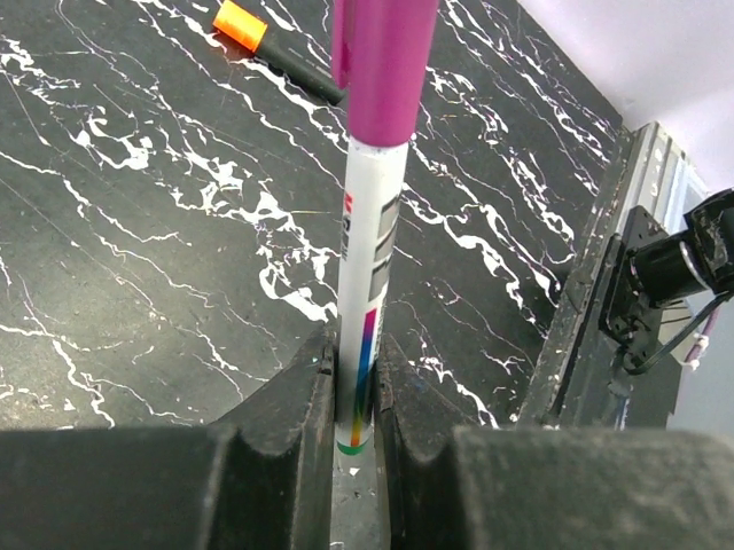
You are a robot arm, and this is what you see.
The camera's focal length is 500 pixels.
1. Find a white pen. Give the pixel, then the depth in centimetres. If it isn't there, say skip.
<373, 252>, 9.7 centimetres
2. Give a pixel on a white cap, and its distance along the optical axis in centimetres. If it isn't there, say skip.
skip
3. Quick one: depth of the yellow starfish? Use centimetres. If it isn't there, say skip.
skip
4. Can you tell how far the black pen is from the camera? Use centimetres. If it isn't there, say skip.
36.6
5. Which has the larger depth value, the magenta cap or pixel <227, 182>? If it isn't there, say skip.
pixel <227, 182>
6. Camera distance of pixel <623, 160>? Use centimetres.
61.4
